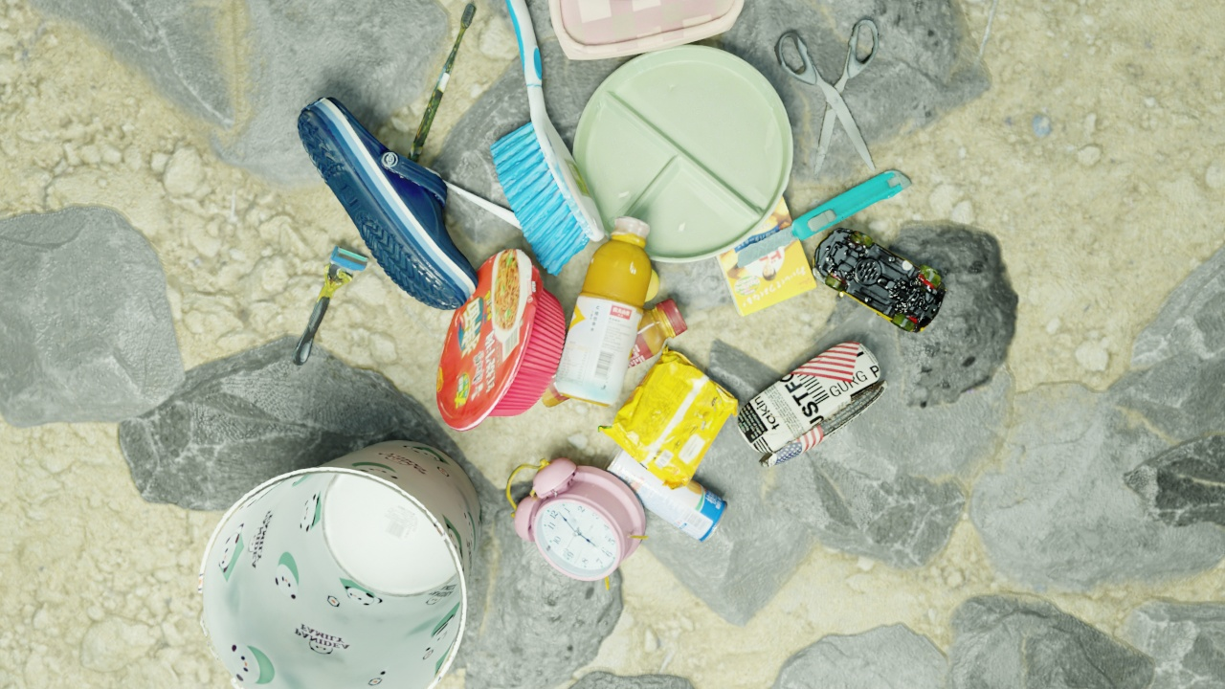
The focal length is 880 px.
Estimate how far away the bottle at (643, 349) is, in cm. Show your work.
Edges: (547, 406), (677, 306)
True size across the line of sight ≈ 17.7 cm
Size in the image = √((677 − 547)² + (406 − 306)²) = 164 px
Distance from the camera = focal length × true size / size in the image = 880 × 17.7 / 164 = 95.0 cm
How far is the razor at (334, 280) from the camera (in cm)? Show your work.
Edges: (347, 249), (301, 365)
True size across the line of sight ≈ 13.7 cm
Size in the image = √((347 − 301)² + (365 − 249)²) = 125 px
Distance from the camera = focal length × true size / size in the image = 880 × 13.7 / 125 = 96.4 cm
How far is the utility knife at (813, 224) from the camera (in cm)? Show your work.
Edges: (736, 262), (907, 177)
True size across the line of sight ≈ 20.2 cm
Size in the image = √((907 − 736)² + (262 − 177)²) = 191 px
Distance from the camera = focal length × true size / size in the image = 880 × 20.2 / 191 = 93.1 cm
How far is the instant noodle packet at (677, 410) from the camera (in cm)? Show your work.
Edges: (707, 376), (637, 462)
True size across the line of sight ≈ 11.8 cm
Size in the image = √((707 − 637)² + (462 − 376)²) = 111 px
Distance from the camera = focal length × true size / size in the image = 880 × 11.8 / 111 = 93.5 cm
